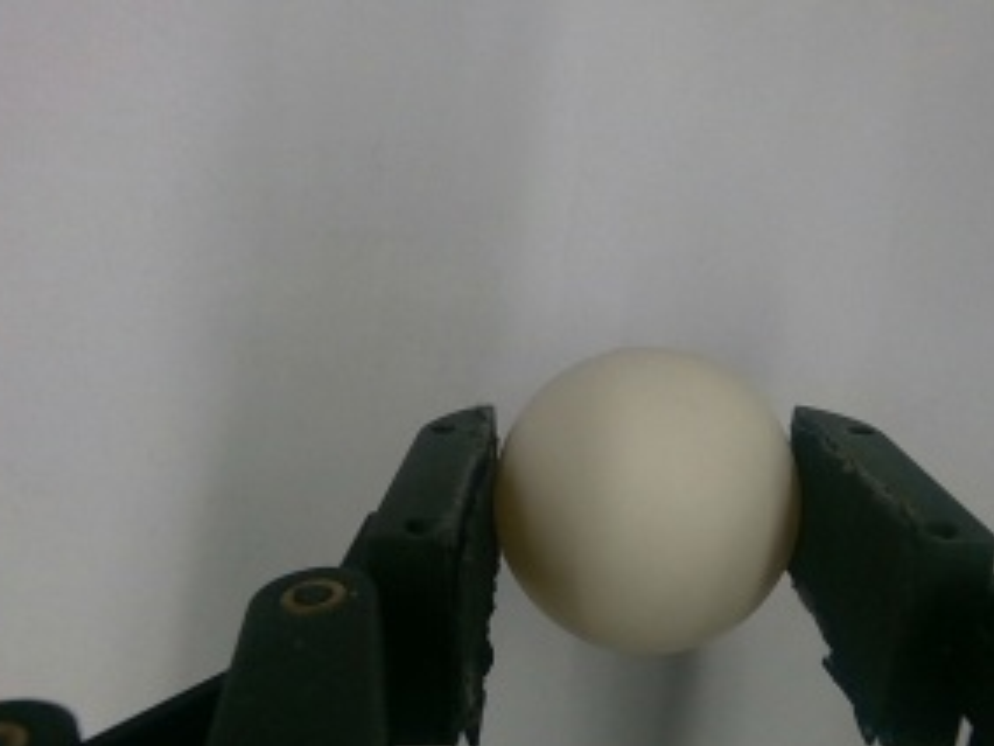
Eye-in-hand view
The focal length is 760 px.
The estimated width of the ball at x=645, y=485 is 33 millimetres.
